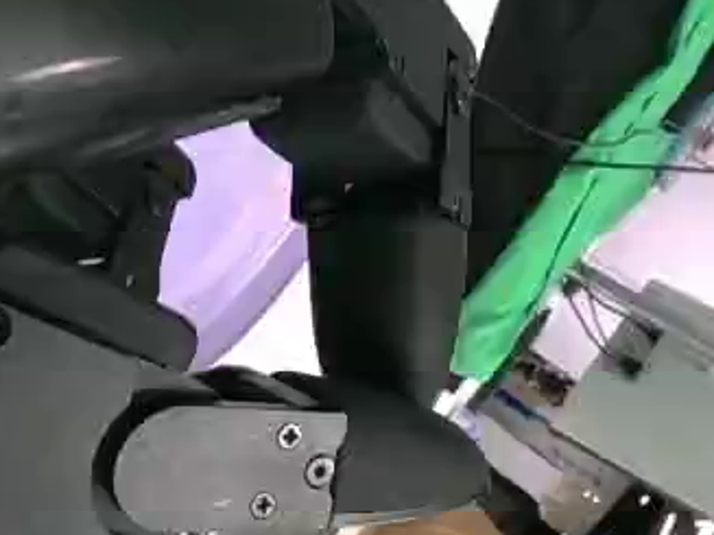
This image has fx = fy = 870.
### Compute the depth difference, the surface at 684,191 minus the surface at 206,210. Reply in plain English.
Taking the surface at 206,210 as the reference, the surface at 684,191 is farther away by 67.5 inches.

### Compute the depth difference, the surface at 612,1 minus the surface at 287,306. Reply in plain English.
Taking the surface at 287,306 as the reference, the surface at 612,1 is farther away by 6.4 inches.

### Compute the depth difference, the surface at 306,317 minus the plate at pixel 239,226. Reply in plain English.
Taking the plate at pixel 239,226 as the reference, the surface at 306,317 is farther away by 8.9 inches.

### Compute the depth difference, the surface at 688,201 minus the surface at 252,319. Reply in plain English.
Taking the surface at 252,319 as the reference, the surface at 688,201 is farther away by 65.4 inches.

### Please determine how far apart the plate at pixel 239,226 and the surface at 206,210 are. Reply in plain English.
The 3D distance between the plate at pixel 239,226 and the surface at 206,210 comes to 1.2 inches.

